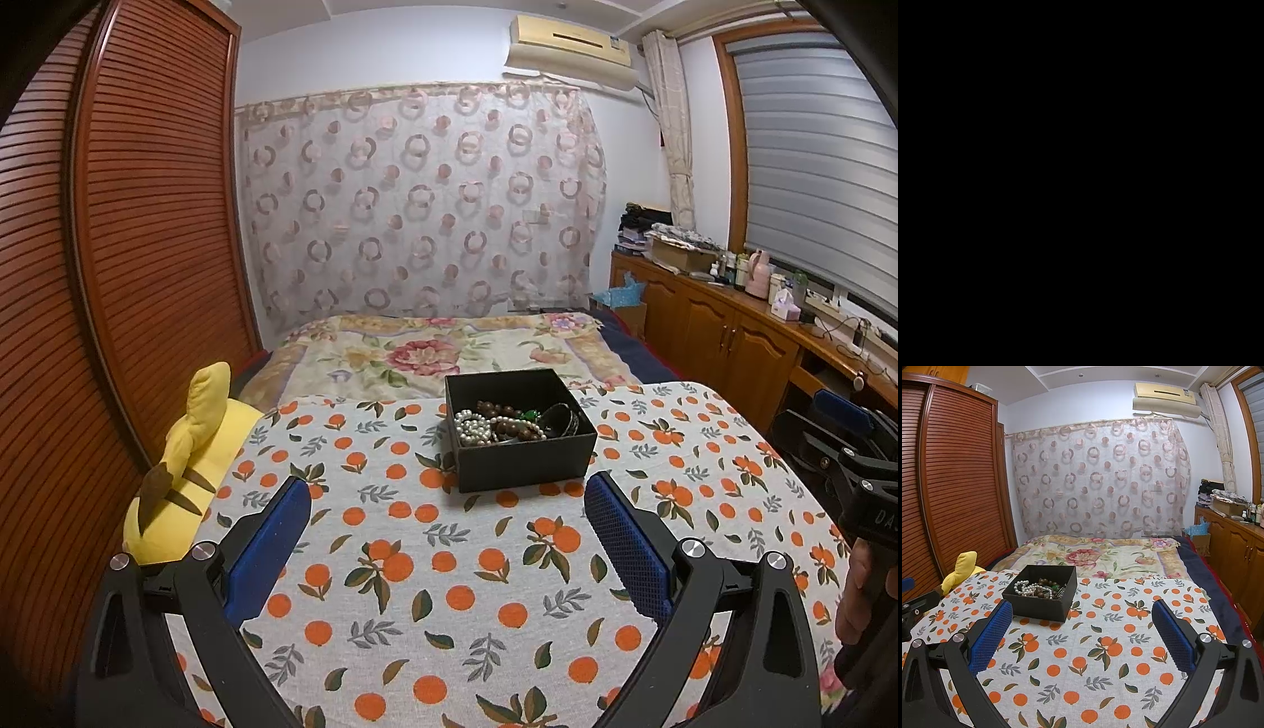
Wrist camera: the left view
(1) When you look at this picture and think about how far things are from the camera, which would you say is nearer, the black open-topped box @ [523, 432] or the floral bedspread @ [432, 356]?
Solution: In the depth comparison of the black open-topped box @ [523, 432] and the floral bedspread @ [432, 356], the closer one is the black open-topped box.
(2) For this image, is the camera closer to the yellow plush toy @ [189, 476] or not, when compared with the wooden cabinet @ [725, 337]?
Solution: yep
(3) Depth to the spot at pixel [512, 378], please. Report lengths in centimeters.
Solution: The depth of the spot at pixel [512, 378] is 39.7 cm.
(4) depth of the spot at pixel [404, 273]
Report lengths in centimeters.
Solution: The spot at pixel [404, 273] is at a depth of 208.1 cm.
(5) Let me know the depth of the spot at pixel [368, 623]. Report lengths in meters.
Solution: In camera coordinates, the spot at pixel [368, 623] has a depth of 0.197 m.
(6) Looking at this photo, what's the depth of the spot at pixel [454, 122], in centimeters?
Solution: The z-distance from the camera to the spot at pixel [454, 122] is 165.0 cm.
